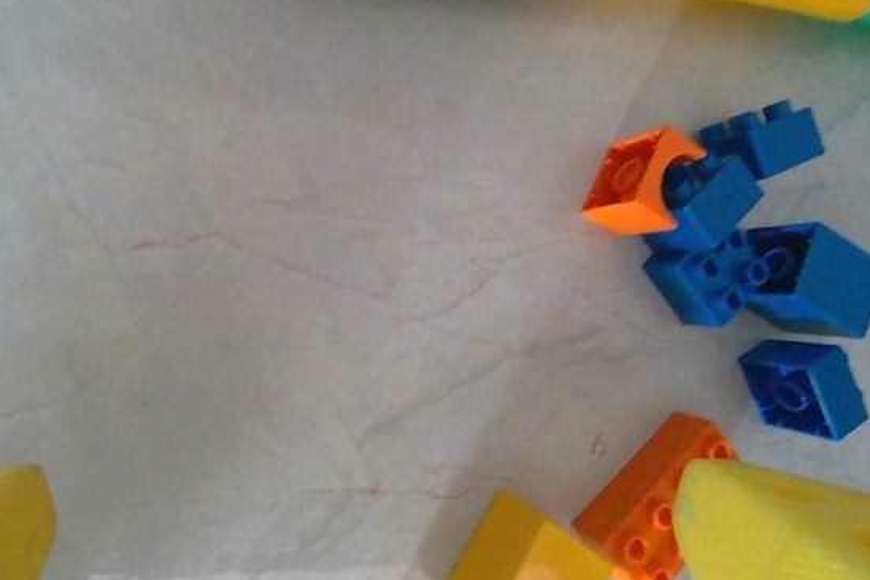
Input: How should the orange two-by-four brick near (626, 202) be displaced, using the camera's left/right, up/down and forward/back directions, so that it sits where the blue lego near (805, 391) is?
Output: right by 8 centimeters; down by 7 centimeters; forward by 2 centimeters
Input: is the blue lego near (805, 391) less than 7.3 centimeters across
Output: yes
